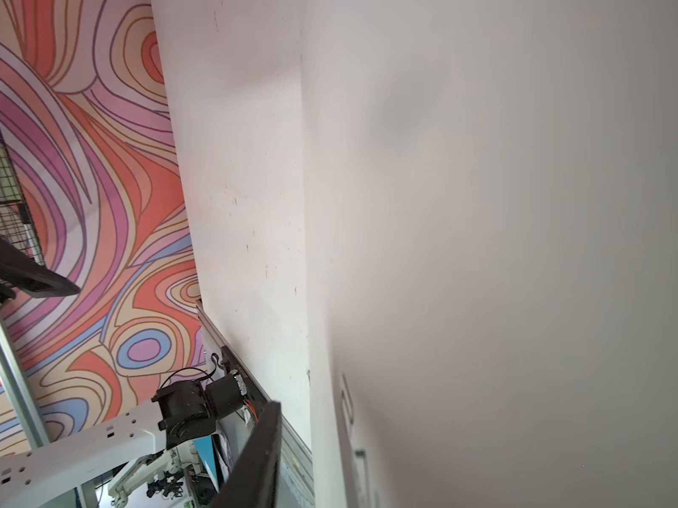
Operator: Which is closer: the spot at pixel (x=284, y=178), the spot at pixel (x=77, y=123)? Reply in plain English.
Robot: The spot at pixel (x=284, y=178) is nearer.
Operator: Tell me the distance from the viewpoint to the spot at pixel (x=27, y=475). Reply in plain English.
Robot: Depth: 12.7 in.
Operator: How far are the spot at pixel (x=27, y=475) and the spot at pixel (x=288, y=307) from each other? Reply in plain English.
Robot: I'd say 15.1 in.
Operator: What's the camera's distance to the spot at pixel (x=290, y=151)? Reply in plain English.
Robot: 10.6 in.
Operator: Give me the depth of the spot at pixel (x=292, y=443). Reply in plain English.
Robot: The depth is 16.5 in.
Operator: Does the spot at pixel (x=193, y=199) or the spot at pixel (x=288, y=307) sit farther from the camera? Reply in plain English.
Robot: Looks like the spot at pixel (x=193, y=199).
